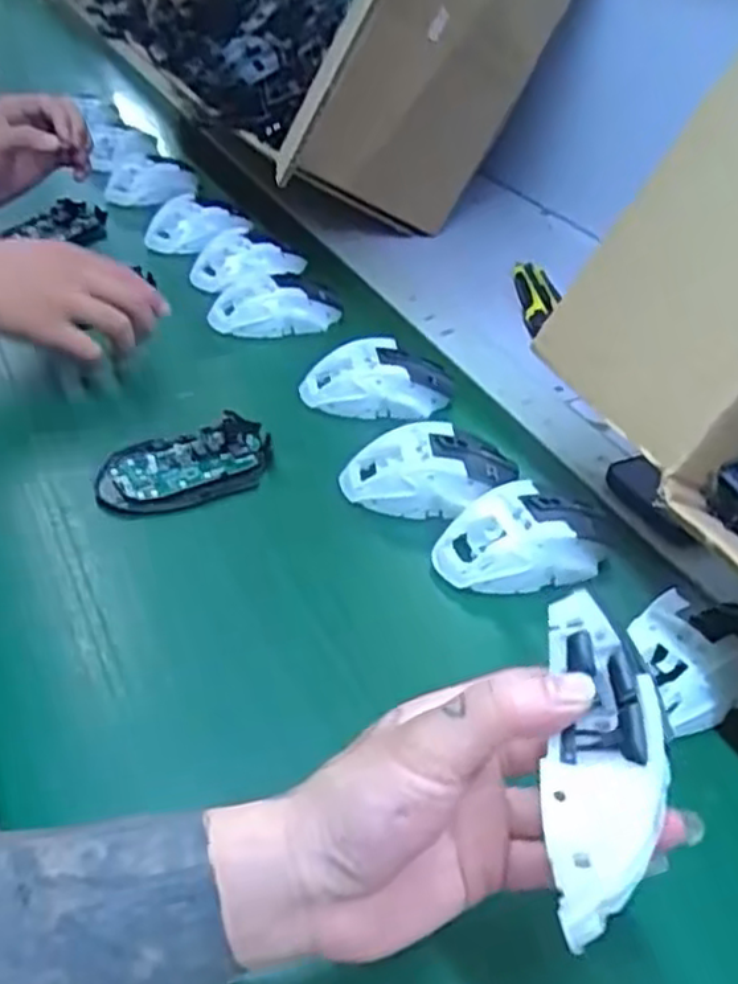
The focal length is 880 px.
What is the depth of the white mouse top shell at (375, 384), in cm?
67.4
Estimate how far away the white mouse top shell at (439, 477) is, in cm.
58.6
